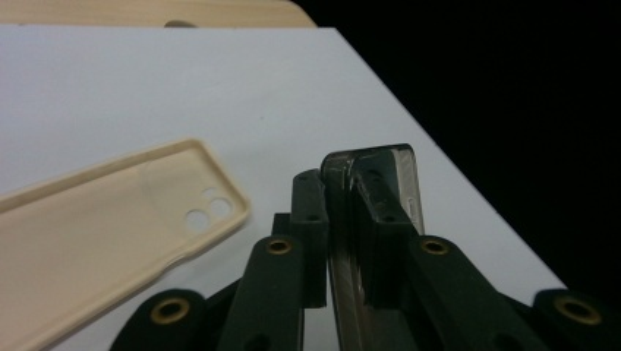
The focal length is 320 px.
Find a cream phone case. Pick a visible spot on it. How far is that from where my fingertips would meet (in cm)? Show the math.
Where the fingertips would meet: at (337, 196), depth ≈ 11.4 cm
Cream phone case: at (110, 225), depth ≈ 19.7 cm
Forward = object depth - fingertip depth = 19.7 - 11.4 = 8.3 cm
Right of the fingertips ≈ -13.4 cm
Down from the fingertips ≈ 2.4 cm
Straight-line distance = √(forward² + right² + down²) = √(8.3² + (-13.4)² + 2.4²) = 15.9 cm
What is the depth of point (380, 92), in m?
0.462
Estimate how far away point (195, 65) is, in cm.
31.4
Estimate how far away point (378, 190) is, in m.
0.092
